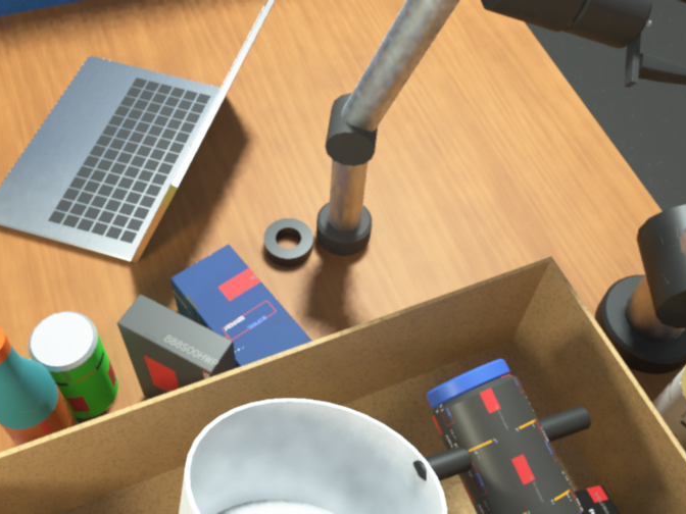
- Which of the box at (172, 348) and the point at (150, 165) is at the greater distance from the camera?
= point at (150, 165)
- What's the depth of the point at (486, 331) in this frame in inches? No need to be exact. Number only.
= 35
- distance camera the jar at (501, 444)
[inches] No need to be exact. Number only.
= 26
